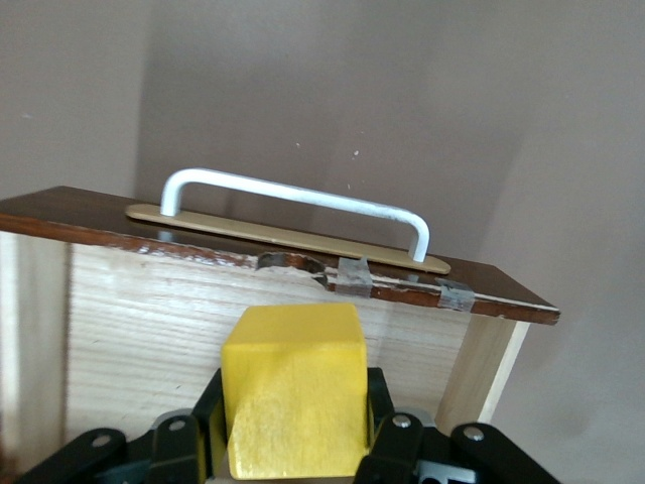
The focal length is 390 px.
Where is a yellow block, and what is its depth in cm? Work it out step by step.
Location: (293, 394)
Endpoints: (222, 393), (366, 389)
Size in pixels = √((366 − 222)² + (393 − 389)²) = 144 px
True size ≈ 4.9 cm
Distance = focal length × true size ÷ size in pixels = 390 × 4.9 ÷ 144 = 13.3 cm
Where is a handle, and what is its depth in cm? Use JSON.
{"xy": [297, 198], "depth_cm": 23.7}
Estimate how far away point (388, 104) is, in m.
0.355
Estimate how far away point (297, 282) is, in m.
0.285
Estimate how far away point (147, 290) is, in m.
0.279
